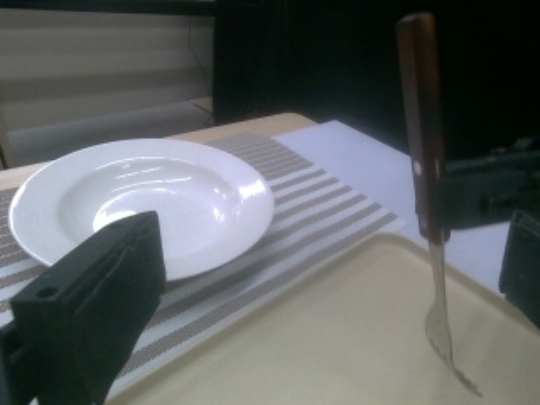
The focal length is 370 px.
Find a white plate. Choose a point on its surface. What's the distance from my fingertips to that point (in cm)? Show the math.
Where the fingertips would meet: pixel (325, 227), depth ≈ 11.4 cm
White plate: pixel (124, 178), depth ≈ 37.0 cm
Forward = object depth − fingertip depth = 37.0 − 11.4 = 25.6 cm
Right of the fingertips ≈ -18.2 cm
Down from the fingertips ≈ -3.3 cm
Total distance = √(forward² + right² + down²) = √(25.6² + (-18.2)² + (-3.3)²) = 31.6 cm
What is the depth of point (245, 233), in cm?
31.0
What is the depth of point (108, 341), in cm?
6.9
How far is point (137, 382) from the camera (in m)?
0.212
